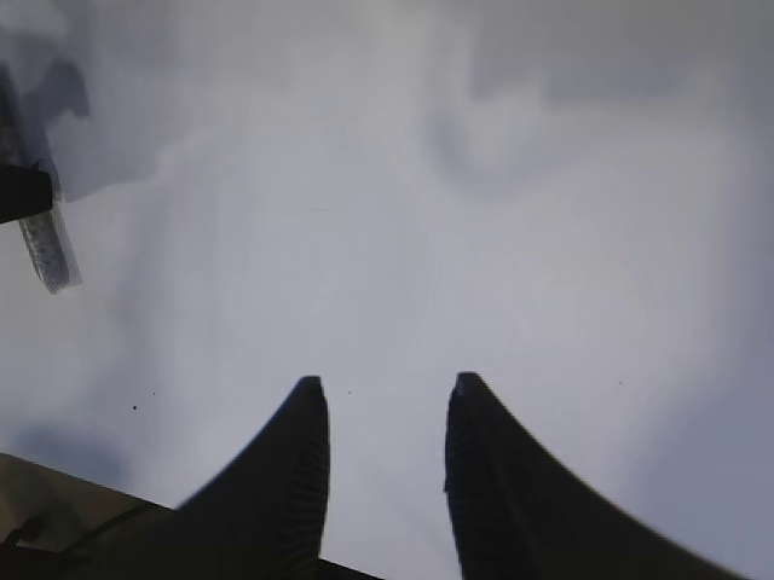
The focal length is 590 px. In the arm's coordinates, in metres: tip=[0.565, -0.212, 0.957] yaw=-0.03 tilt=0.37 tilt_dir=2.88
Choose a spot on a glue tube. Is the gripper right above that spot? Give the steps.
Glue tube: at (47, 248)
Going straight down, the gripper lands at: (505, 211)
Error right in the image ≈ -0.262 m
Error up in the image ≈ -0.043 m
Image right, in the arm's axes = (cos(yaw), sin(yaw)) = (cos(-0.03), sin(-0.03)) = (1.000, -0.030)
Image up, in the arm's axes = (-sin(yaw), cos(yaw)) = (0.030, 1.000)
Move = error right × image right + error up × image up = -0.262 × (1.000, -0.030) + (-0.043) × (0.030, 1.000) = (-0.263, -0.035) m
Target = tip + move = (0.565, -0.212) + (-0.263, -0.035) = (0.302, -0.247) m
Distance to move = √((-0.263)² + (-0.035)²) = 0.265 m
Lined up (within 0.02 m)? 0.265 ≥ 0.02, so no
